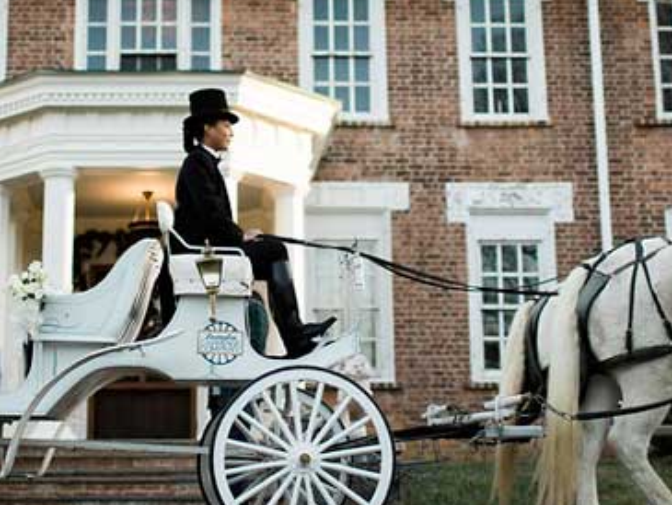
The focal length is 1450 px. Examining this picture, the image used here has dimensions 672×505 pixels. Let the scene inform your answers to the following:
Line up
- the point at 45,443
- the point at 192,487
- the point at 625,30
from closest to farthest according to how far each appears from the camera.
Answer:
the point at 45,443
the point at 192,487
the point at 625,30

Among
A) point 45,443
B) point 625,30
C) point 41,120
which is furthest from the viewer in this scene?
point 625,30

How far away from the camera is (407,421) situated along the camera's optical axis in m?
16.0

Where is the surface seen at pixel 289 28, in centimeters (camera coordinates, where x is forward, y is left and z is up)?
(1681, 54, 262)

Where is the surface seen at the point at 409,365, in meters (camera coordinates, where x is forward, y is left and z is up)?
(16.12, -0.81, -1.24)

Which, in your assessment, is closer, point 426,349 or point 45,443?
point 45,443

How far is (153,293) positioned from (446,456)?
8630 mm

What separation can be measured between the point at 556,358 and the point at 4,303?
801 cm

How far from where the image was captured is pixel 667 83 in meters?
17.1

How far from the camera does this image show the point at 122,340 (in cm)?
730

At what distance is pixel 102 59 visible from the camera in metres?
16.6

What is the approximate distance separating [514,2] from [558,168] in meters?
2.13

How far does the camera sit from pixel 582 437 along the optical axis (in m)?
8.18

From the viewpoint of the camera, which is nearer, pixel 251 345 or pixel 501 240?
pixel 251 345

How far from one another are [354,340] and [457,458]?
9.01m

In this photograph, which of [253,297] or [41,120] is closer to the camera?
[253,297]

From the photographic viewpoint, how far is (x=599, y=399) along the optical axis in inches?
329

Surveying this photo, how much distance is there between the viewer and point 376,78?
16.8 meters

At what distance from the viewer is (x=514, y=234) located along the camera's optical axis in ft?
54.5

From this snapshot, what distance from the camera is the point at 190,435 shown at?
54.5 feet

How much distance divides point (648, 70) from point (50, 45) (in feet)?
23.0

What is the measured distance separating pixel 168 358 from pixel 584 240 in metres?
10.1

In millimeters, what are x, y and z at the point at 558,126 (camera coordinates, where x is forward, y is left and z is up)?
(16846, -2601, 1473)
